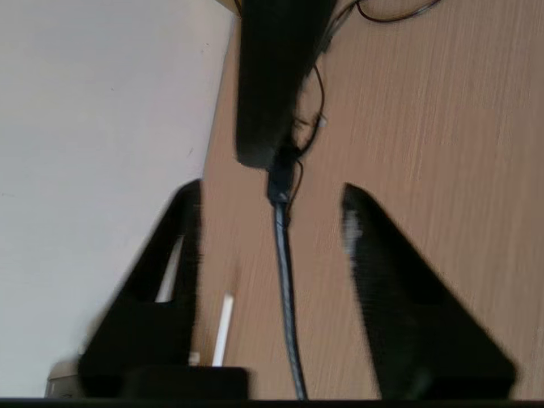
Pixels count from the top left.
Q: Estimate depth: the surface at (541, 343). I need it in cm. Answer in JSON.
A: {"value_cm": 31.4}
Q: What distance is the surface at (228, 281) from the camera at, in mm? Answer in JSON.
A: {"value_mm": 543}
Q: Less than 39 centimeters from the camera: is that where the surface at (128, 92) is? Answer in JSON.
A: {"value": false}
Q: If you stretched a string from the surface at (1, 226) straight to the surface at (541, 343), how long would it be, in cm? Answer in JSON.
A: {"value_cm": 54.6}
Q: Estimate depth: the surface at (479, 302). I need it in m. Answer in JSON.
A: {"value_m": 0.346}
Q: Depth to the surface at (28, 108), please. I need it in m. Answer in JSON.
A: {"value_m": 0.411}
